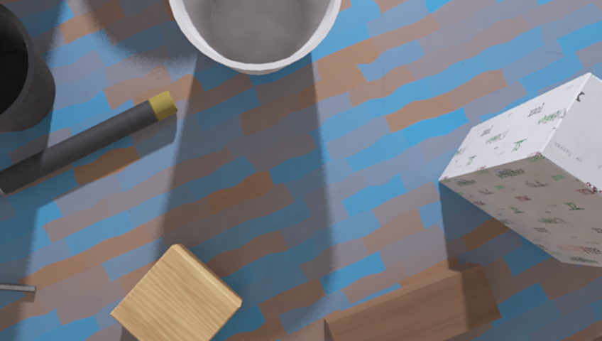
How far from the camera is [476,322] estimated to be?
0.444 metres

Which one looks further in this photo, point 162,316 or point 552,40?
point 552,40

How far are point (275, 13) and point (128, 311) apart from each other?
196mm

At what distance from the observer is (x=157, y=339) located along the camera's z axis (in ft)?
1.363

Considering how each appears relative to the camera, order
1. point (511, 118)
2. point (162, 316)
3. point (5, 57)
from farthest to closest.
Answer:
point (5, 57) > point (162, 316) > point (511, 118)

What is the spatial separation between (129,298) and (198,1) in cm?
16.9

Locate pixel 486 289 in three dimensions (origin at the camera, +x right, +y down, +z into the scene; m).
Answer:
(0.106, 0.068, 0.446)

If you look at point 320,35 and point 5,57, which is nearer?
point 320,35

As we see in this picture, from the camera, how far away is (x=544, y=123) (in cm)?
32.5

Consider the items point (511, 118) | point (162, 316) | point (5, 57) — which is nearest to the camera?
point (511, 118)

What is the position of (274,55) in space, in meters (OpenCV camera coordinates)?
(-0.016, -0.070, 0.475)

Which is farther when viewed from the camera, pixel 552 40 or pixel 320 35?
pixel 552 40

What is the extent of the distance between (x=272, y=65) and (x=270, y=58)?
7.9cm

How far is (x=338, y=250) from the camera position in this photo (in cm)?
47.2

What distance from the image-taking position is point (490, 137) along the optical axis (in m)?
0.410

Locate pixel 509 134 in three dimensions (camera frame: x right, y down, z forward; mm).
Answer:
(99, -17, 373)

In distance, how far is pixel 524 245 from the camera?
478 mm

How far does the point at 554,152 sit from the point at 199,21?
22.5 cm

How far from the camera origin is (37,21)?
0.473 metres

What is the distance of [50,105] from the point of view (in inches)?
18.25

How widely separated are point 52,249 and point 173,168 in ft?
0.281

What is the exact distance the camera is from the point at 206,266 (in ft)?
1.535

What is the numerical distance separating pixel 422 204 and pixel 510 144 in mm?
124
